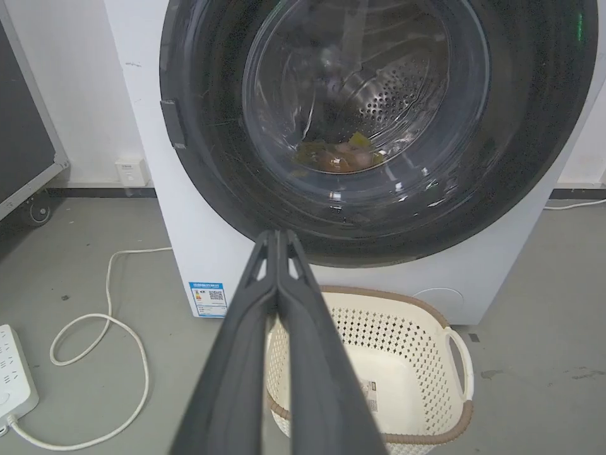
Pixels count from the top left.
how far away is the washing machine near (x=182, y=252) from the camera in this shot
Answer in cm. It's about 55.9 centimetres away.
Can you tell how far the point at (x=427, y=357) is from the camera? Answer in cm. Close to 56.9 centimetres.
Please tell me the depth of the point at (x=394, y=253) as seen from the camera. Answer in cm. Estimated at 49.8 centimetres.
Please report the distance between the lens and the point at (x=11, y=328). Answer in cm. I'd say 65.4 centimetres.
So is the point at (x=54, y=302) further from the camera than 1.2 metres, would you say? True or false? false
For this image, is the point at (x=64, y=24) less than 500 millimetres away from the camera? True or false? false
